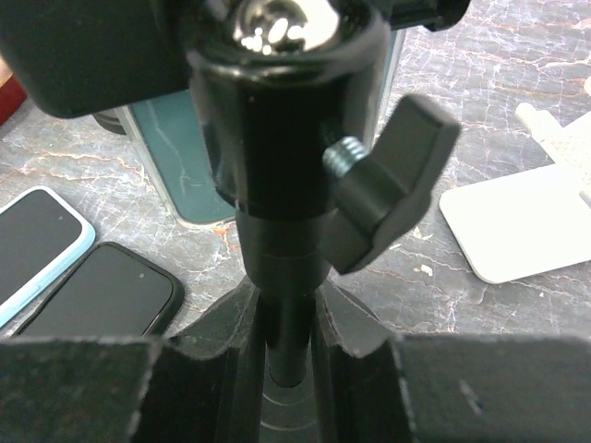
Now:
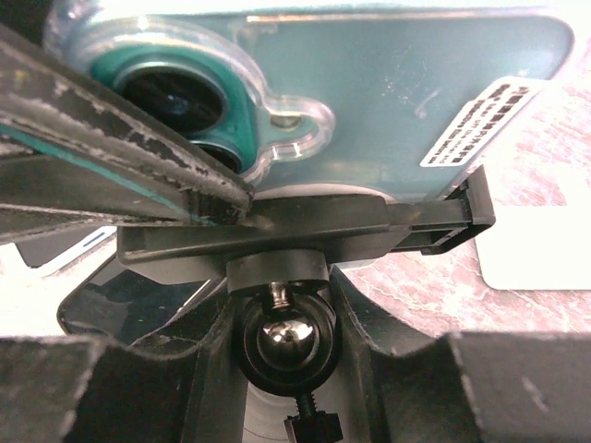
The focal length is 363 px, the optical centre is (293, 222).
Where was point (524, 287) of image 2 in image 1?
[529, 273]
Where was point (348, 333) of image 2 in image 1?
on the gripper
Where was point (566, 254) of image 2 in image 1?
[564, 220]
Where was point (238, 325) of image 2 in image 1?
on the gripper
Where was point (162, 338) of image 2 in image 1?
on the gripper
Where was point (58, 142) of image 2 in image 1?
out of view
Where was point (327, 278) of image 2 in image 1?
moved
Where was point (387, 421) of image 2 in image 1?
on the gripper
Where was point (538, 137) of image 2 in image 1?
[486, 104]
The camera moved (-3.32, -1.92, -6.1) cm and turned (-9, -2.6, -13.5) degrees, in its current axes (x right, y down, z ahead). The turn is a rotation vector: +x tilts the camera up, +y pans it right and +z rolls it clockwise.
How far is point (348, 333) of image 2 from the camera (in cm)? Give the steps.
Same point in image 1: it moves with the camera, so can't triangulate
Depth by eye ≈ 8.6 cm
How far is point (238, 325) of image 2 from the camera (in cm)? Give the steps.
Same point in image 1: it moves with the camera, so can't triangulate
Depth by eye ≈ 9.3 cm
